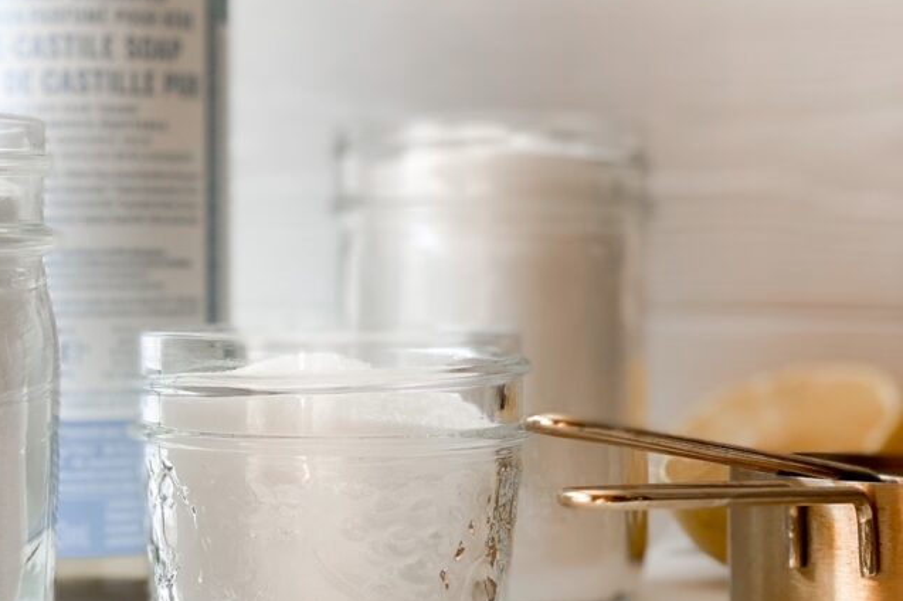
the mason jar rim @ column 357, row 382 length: 2.8 in.
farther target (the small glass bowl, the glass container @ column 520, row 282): The glass container.
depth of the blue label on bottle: 20.7 in.
